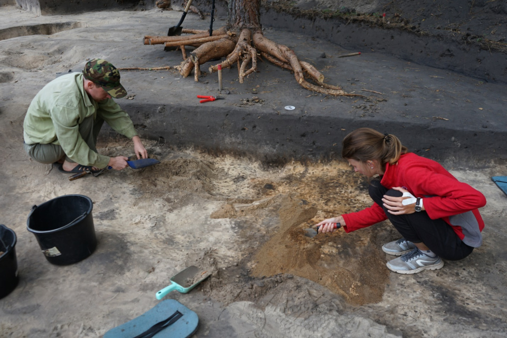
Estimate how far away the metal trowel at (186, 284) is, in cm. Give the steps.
Edges: (157, 299), (204, 269)
Real span parallel to the image plane ≈ 31.6 cm
Span in pixels = √((204 - 157)² + (299 - 269)²) = 56 px
Focal length ≈ 360 px
Depth = focal length · real span / span in pixels = 360 · 31.6 / 56 = 203.1 cm
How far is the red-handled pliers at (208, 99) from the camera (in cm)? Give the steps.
Edges: (197, 98), (224, 98)
Real span parallel to the image plane ≈ 28.8 cm
Span in pixels = 224 - 197 = 27 px
Depth = focal length · real span / span in pixels = 360 · 28.8 / 27 = 384.0 cm
